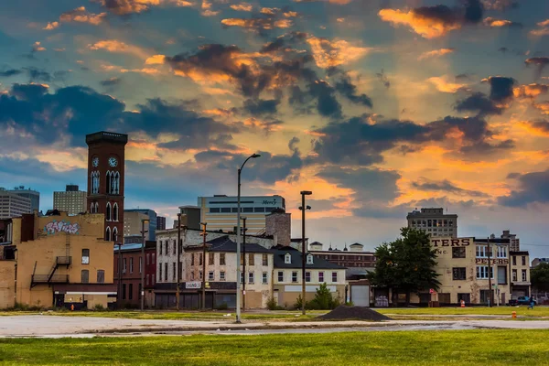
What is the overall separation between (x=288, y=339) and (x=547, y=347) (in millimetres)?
9754

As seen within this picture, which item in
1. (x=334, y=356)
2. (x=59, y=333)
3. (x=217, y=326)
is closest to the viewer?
(x=334, y=356)

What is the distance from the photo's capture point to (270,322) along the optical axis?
166 ft

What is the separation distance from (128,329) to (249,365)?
19.6 meters

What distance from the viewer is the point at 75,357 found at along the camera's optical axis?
23.4 m

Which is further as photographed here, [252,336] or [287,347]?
[252,336]

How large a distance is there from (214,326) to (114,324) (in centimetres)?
658

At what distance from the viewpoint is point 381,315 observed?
5462cm

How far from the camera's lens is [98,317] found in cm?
6203

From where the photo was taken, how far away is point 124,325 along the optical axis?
4516 cm

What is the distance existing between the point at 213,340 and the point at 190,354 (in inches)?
255

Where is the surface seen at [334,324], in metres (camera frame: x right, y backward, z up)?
(3.46, -45.34, -8.16)

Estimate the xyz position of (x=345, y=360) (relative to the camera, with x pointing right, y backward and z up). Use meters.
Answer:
(2.06, -22.80, -5.14)

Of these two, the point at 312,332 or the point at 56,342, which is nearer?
the point at 56,342

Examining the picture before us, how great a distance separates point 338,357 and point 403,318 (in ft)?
116

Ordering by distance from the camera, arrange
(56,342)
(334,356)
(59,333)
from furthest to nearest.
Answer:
(59,333) → (56,342) → (334,356)

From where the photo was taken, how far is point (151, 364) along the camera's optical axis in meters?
21.5

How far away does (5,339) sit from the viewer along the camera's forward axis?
3062 cm

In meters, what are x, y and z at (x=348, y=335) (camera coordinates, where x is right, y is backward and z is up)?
(3.21, -34.25, -6.65)

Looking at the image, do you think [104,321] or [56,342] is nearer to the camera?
[56,342]

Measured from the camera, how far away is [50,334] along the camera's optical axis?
3612cm

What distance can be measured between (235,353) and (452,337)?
11827 mm

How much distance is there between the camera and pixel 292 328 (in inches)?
1692
